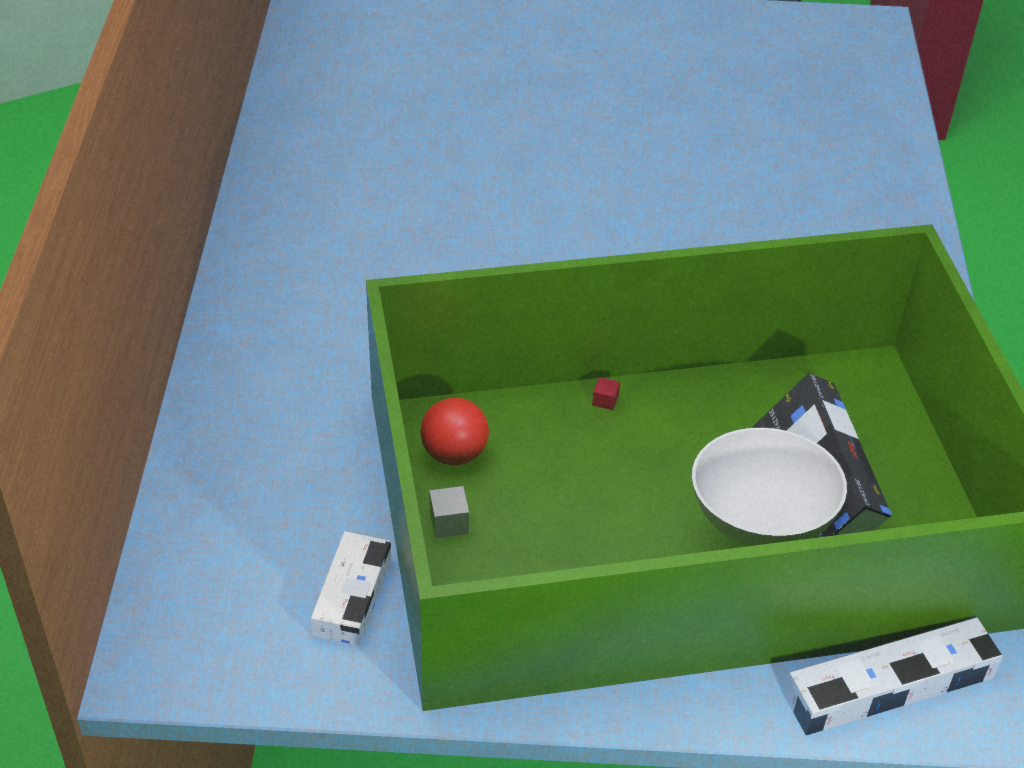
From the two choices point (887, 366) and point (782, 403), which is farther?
point (887, 366)

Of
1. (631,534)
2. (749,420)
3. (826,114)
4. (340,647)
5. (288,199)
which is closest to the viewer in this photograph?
(340,647)

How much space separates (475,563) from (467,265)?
0.44m

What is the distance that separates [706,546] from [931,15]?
2.08 metres

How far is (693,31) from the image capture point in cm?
225.0

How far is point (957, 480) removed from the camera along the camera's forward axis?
1683 millimetres

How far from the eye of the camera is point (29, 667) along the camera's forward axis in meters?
2.56

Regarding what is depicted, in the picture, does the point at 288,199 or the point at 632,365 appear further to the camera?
the point at 288,199

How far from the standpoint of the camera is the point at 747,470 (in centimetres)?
161.1

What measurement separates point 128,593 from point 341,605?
0.21 m

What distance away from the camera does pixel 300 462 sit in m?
1.68

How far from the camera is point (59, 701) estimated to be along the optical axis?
4.666ft

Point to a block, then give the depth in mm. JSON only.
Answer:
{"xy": [449, 512], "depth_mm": 1591}

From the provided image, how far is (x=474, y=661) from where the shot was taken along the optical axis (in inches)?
56.39

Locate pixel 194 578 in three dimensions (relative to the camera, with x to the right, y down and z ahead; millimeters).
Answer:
(-308, 189, 1572)

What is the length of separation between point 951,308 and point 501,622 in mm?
598

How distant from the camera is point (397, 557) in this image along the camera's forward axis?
1597 millimetres

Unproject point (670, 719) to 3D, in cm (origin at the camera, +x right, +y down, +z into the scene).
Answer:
(14.4, 30.6, 147.6)
